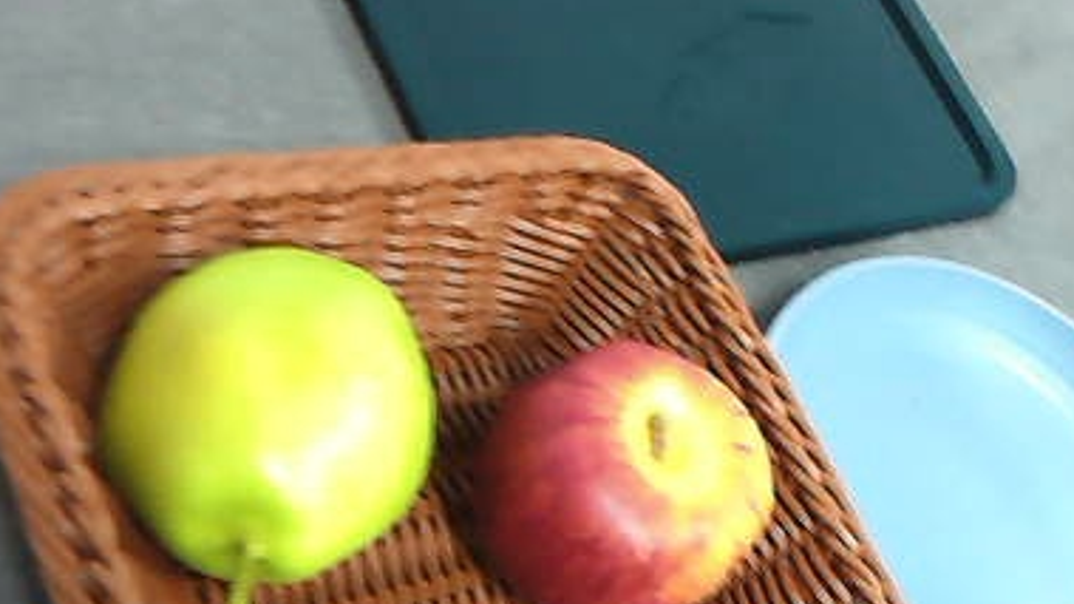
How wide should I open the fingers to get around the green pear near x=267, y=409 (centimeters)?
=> 7.5
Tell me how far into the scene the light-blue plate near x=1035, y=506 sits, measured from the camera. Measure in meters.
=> 0.480
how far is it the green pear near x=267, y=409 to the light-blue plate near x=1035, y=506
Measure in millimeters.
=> 305
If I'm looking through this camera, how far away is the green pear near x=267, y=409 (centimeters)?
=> 27.1
